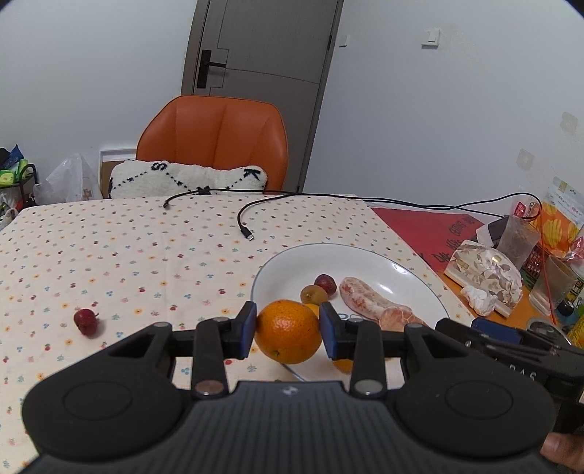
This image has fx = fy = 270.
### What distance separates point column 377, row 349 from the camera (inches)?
3.2

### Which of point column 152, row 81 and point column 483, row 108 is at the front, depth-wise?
point column 483, row 108

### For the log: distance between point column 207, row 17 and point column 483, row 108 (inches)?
55.6

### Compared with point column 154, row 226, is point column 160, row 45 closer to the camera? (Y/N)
N

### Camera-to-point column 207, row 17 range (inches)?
41.4

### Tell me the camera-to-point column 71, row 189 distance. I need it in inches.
42.1

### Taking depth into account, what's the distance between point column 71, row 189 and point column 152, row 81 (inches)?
29.0

